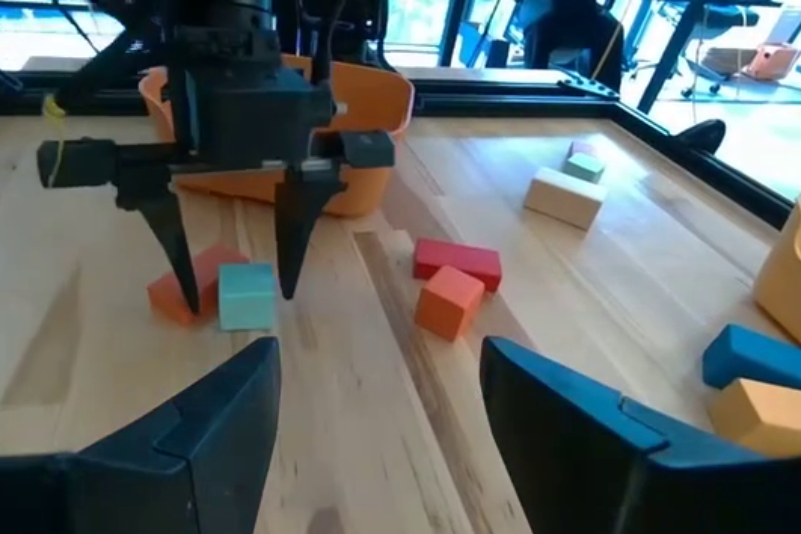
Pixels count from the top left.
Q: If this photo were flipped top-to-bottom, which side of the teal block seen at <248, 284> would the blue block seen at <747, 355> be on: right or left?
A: Right.
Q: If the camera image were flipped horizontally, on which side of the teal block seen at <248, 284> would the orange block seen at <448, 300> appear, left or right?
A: Left.
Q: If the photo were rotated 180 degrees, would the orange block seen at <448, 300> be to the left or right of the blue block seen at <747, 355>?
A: Right.
